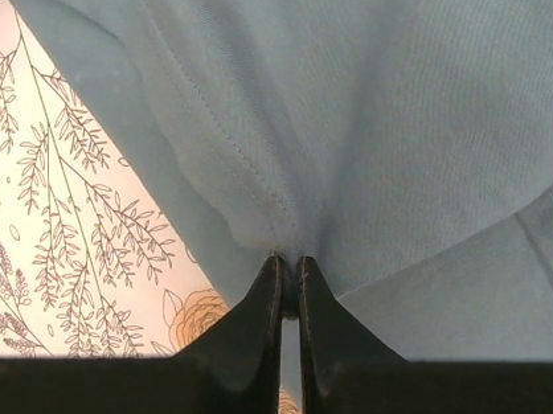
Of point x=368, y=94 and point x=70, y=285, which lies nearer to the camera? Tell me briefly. The nearer one is point x=368, y=94.
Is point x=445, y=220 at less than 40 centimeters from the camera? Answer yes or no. yes
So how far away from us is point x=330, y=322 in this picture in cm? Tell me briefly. Roughly 9.6 centimeters from the viewpoint.
